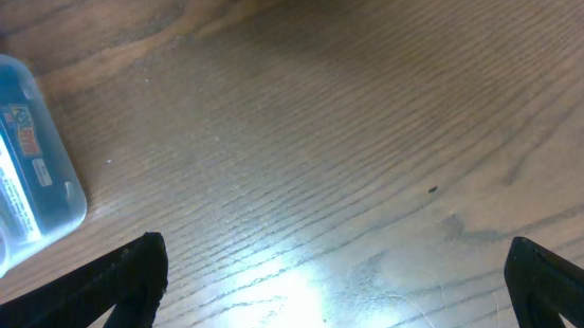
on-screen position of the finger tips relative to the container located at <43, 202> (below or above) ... below
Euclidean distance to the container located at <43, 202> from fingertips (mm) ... 184
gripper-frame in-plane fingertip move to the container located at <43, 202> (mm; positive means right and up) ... [-160, -39]
